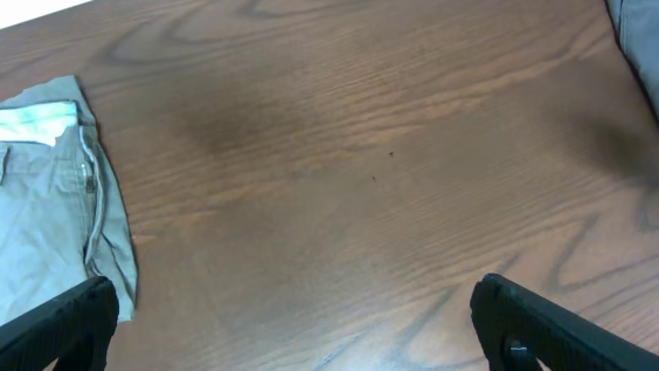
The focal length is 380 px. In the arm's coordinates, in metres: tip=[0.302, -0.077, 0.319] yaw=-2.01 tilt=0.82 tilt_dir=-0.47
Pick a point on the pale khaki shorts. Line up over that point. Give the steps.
Pale khaki shorts: pixel (25, 232)
Where the gripper would land: (284, 302)
Gap right in the picture ≈ -0.261 m
Gap up in the picture ≈ 0.062 m
Picture right, in the arm's axes = (cos(yaw), sin(yaw)) = (cos(-2.01), sin(-2.01)) = (-0.425, -0.905)
Picture up, in the arm's axes = (-sin(yaw), cos(yaw)) = (0.905, -0.425)
Move = gap right * picture right + gap up * picture up = -0.261 * (-0.425, -0.905) + 0.062 * (0.905, -0.425) = (0.167, 0.210) m
Target = tip + move = (0.302, -0.077) + (0.167, 0.210) = (0.469, 0.133) m
Length of the move = sqrt(0.167^2 + 0.210^2) = 0.268 m
Lined up before moving (within 0.02 m)? 0.268 >= 0.02, so no
